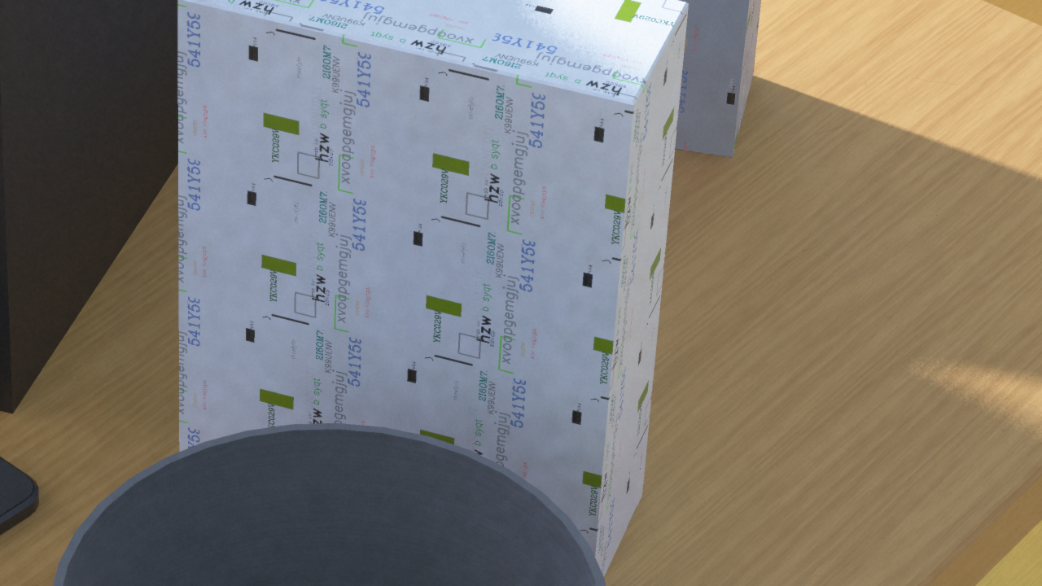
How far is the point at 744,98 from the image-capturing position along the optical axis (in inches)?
61.03

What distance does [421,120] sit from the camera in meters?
1.23

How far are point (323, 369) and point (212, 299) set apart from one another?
0.04 m

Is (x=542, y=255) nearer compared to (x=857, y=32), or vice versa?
(x=542, y=255)

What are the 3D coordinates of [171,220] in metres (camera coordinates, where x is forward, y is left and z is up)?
(1.485, 0.133, 0.027)

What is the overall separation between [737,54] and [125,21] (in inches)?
9.64

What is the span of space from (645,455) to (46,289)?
0.735 ft

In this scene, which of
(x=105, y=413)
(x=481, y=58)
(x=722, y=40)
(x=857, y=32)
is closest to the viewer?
(x=481, y=58)

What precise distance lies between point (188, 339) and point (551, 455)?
13.0 centimetres

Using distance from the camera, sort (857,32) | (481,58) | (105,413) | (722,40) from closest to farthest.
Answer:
(481,58) < (105,413) < (722,40) < (857,32)

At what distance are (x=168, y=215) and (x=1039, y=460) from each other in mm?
344

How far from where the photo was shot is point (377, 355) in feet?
4.24

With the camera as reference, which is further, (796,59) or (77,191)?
(796,59)

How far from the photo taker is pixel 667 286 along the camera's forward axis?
1469 millimetres

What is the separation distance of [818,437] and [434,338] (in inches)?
7.40

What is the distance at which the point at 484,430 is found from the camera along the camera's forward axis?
1.30 metres

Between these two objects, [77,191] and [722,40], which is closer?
[77,191]

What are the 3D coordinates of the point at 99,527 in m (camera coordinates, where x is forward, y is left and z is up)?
(1.212, 0.131, -0.073)

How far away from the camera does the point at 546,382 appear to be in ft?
4.18

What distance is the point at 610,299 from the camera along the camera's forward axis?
4.089ft

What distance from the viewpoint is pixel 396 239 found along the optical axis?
126.0cm

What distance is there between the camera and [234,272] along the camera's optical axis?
1.29m

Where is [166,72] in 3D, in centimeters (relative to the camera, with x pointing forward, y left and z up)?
(147.4, 13.4, 8.3)
